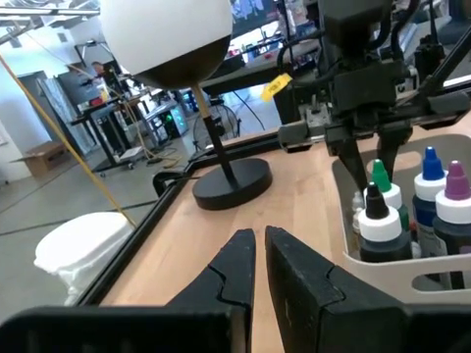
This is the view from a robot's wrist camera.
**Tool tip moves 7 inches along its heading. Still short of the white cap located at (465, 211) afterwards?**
No

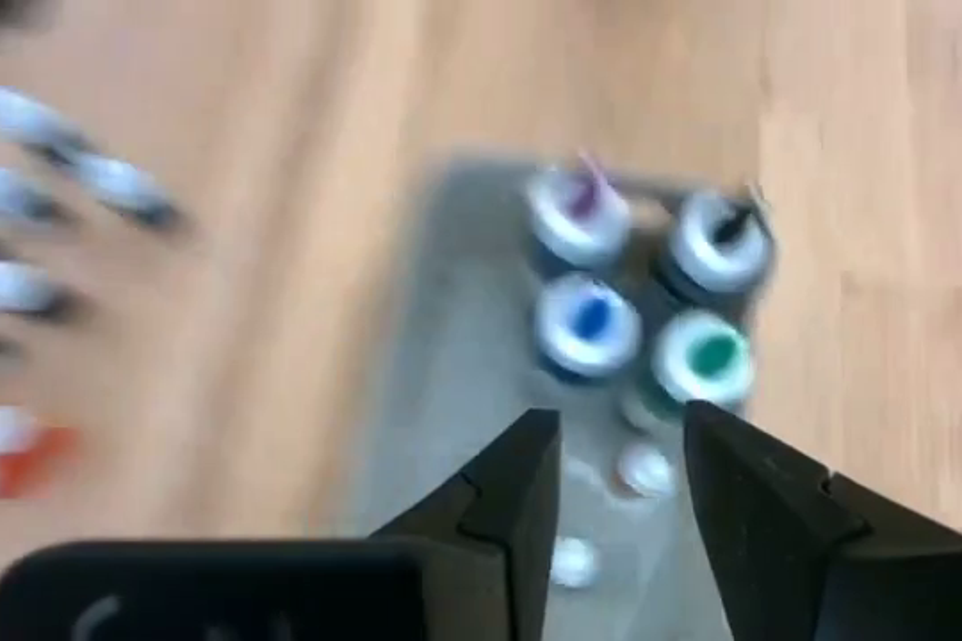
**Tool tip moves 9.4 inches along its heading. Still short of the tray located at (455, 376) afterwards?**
No

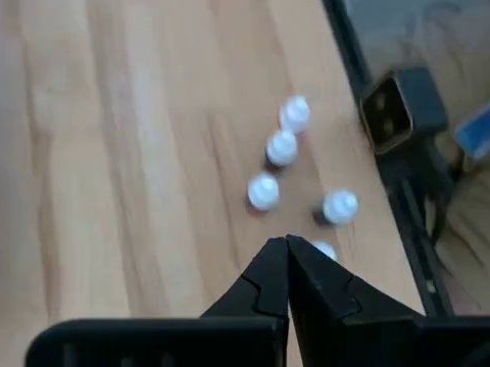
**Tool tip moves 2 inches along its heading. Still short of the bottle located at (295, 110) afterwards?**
Yes

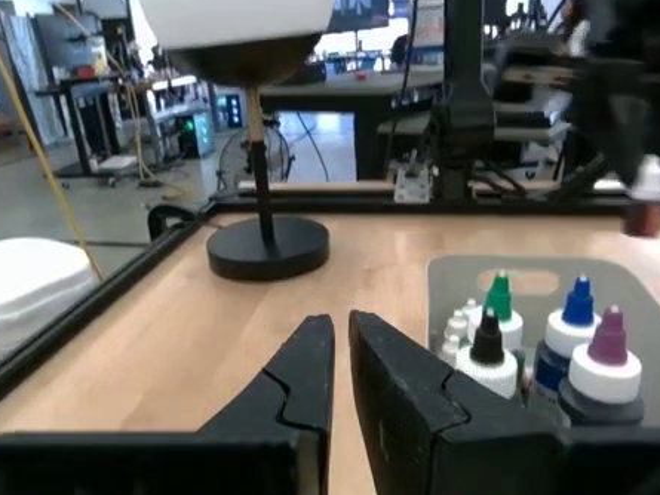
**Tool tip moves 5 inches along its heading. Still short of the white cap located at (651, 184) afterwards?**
Yes

